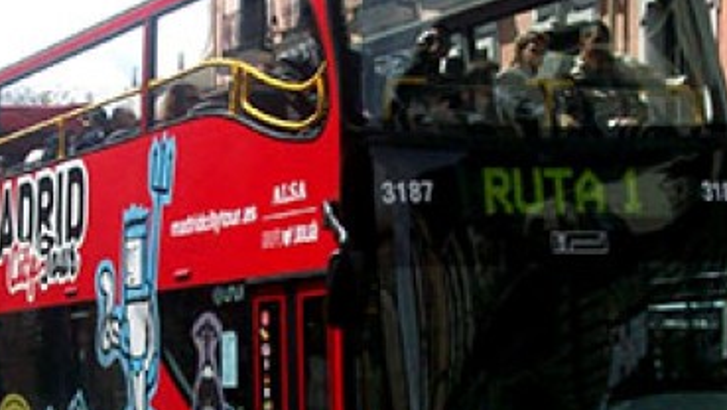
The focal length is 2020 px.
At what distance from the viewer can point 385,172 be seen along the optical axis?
421 inches

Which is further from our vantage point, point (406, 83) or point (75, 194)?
point (75, 194)

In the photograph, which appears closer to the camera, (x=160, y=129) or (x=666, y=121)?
(x=666, y=121)

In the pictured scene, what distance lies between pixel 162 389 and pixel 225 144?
183 cm

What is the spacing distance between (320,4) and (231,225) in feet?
5.55

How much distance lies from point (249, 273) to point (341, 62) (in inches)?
65.8

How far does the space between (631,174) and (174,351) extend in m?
3.52

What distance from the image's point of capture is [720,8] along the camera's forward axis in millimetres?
29701

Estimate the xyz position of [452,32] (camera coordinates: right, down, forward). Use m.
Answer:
(0.49, -0.95, 11.19)

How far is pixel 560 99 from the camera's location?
1105 cm

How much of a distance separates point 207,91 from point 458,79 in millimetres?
2338

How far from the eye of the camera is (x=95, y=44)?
14.8 meters

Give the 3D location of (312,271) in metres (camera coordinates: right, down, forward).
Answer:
(-0.28, 0.37, 11.20)

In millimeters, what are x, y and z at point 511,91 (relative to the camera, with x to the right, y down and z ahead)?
(803, -616, 11035)

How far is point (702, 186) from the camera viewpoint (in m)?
11.2

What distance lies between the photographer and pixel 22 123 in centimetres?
1613

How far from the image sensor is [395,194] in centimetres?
1066

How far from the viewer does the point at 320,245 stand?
1109cm

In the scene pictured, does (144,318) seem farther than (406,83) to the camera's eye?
Yes

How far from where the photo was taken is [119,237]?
45.8 feet

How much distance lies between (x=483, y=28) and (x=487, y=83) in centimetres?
52
